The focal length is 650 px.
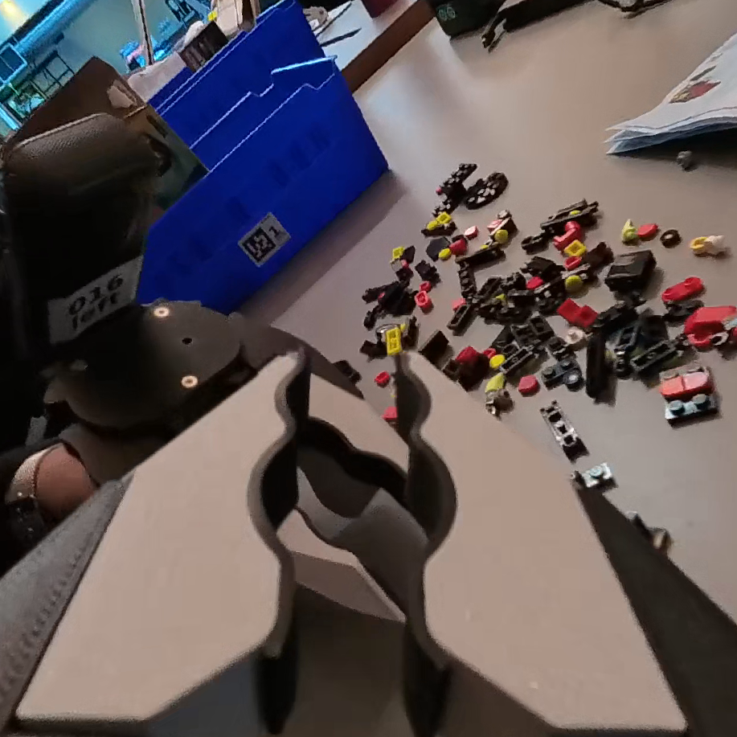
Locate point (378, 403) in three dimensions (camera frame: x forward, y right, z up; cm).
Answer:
(35.1, 0.5, -2.1)

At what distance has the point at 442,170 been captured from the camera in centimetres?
52.9

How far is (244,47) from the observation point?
3.108 ft

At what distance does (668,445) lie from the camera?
22.6 centimetres

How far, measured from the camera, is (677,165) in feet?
1.117

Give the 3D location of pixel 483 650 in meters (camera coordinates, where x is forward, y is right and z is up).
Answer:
(0.069, 0.012, -0.031)

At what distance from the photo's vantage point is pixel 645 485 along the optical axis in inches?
8.64

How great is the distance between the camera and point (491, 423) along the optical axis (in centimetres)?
10.8

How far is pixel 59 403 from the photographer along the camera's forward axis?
0.763 ft

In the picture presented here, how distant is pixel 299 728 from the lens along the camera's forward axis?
0.232 metres

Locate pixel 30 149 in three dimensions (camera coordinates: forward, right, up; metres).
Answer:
(0.187, -0.097, 0.061)

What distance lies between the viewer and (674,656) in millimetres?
69
